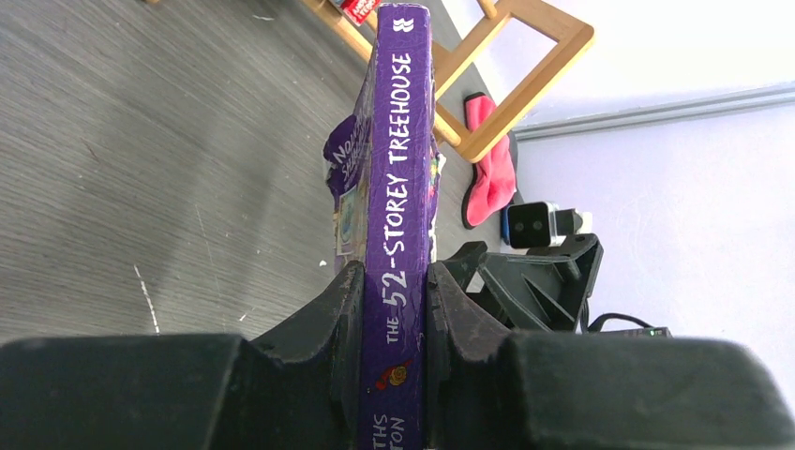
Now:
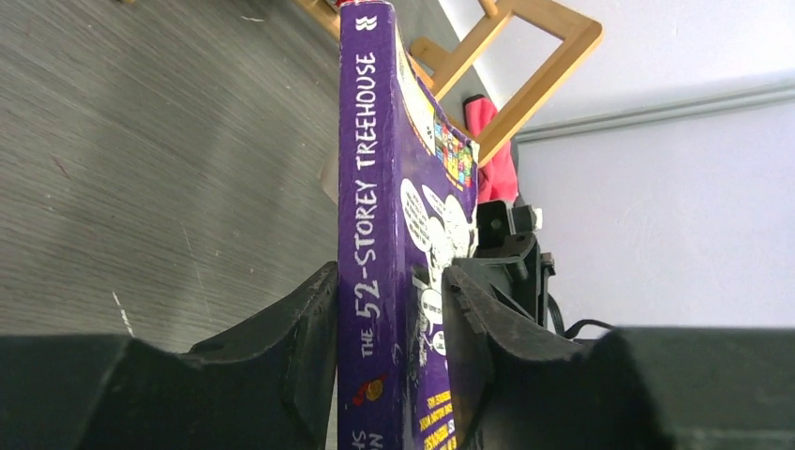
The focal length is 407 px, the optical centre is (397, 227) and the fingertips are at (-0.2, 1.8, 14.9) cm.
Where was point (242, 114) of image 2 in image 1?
[252, 107]
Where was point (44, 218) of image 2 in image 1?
[76, 196]
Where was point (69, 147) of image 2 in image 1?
[99, 133]
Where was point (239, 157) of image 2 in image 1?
[248, 147]
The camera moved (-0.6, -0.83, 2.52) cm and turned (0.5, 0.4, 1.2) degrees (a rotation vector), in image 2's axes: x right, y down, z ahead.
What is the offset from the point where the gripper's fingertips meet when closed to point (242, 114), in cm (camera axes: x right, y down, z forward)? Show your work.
Match in image 1: (252, 107)
Lens distortion: small
Corrected for the turn = (252, 107) rotated by (-0.5, -0.4, -1.2) degrees = (247, 114)
Shift in x = 247 - 242 = 5 px, too small to triangulate
Depth ≈ 33.2 cm
Right of the camera = (x - centre x) × depth / focal length = (242 - 397) × 33.2 / 407 = -12.6 cm
Down from the camera = (y - centre y) × depth / focal length = (114 - 227) × 33.2 / 407 = -9.2 cm
Offset = (right, down, depth) - fingertips = (-12.6, -9.2, 33.2) - (-0.2, 1.8, 14.9) = (-12.4, -11.0, 18.3) cm
Is that point where the fingertips would close? no
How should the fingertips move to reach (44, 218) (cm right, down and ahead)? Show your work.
Match in image 1: (76, 196)
Lens distortion: small
Corrected for the turn = (76, 196) rotated by (-0.5, -0.4, -1.2) degrees = (71, 206)
Shift in x = 71 - 44 = 27 px
Pixels from centre = 71 - 397 = -326 px
Depth = (focal length × move right - pixels from centre × move ahead) / shift = (407 × (-0.6) - (-326) × 2.52) / 27 = (-244.2 - (-821.52)) / 27 = 577.32 / 27 = 21.4 cm
Right of the camera ≈ -18.8 cm
Down from the camera ≈ -0.5 cm
Offset = (right, down, depth) - fingertips = (-18.8, -0.5, 21.4) - (-0.2, 1.8, 14.9) = (-18.6, -2.3, 6.5) cm
Is that point where the fingertips would close? no
